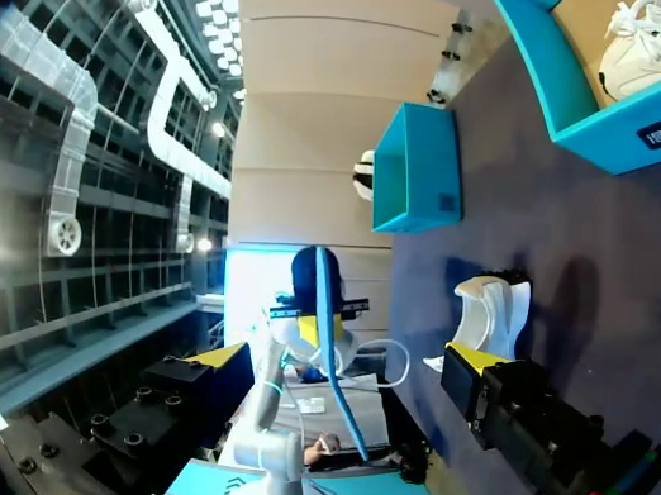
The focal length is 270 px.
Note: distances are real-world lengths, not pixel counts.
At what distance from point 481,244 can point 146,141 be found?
5.057 metres

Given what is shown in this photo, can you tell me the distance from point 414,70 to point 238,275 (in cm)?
238.4

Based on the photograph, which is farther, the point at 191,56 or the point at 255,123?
the point at 191,56

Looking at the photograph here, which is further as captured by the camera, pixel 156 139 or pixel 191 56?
pixel 191 56

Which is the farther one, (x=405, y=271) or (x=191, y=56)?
(x=191, y=56)

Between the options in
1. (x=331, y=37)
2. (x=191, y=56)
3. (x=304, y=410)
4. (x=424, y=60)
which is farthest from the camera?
(x=191, y=56)

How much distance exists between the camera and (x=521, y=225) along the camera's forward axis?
366mm

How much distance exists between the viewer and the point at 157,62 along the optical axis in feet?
10.429

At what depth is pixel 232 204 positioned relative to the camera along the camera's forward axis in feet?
7.267

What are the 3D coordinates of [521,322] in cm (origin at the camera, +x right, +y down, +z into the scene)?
(30.2, 12.0, 33.4)

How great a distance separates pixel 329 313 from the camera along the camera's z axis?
0.223 meters

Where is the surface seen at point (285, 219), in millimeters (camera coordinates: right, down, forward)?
(-384, -237, 2250)

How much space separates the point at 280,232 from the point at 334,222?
0.473m

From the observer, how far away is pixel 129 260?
4.378m

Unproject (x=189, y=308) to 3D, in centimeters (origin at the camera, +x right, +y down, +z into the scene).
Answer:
(-333.0, 140.2, 552.9)

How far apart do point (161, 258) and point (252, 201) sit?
15.226 ft

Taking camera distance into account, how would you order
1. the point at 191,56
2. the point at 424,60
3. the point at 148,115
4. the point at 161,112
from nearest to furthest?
the point at 424,60 < the point at 148,115 < the point at 161,112 < the point at 191,56

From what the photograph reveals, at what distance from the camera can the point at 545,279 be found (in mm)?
304

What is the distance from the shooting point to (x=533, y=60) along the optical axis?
0.527 ft

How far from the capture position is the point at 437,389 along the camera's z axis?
0.619 m

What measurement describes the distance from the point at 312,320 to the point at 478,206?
43.3 cm

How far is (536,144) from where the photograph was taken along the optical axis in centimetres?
31.2

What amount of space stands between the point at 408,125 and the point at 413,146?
5.5 centimetres
